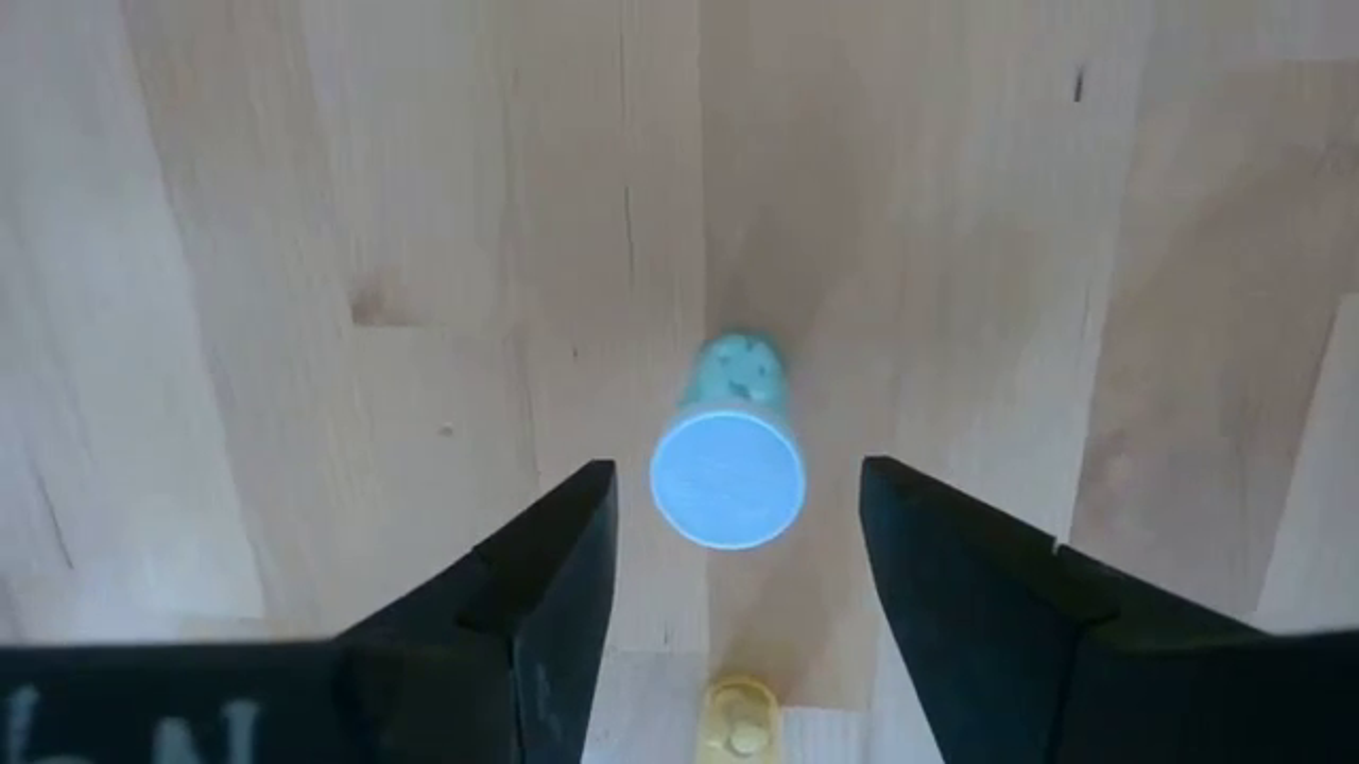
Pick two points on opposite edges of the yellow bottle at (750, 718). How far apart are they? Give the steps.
True size ≈ 2.3 cm
Opposite edges: (701, 718), (780, 718)
Size in the image = 780 - 701 = 79 px
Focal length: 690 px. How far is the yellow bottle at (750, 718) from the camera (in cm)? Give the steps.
Distance from the camera = focal length · true size / size in the image = 690 · 2.3 / 79 = 20.1 cm
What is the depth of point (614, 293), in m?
0.17
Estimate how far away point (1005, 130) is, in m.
0.15
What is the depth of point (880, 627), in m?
0.19
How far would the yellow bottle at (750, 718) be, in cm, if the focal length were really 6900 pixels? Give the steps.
Distance from the camera = focal length · true size / size in the image = 6900 · 2.3 / 79 = 200.9 cm
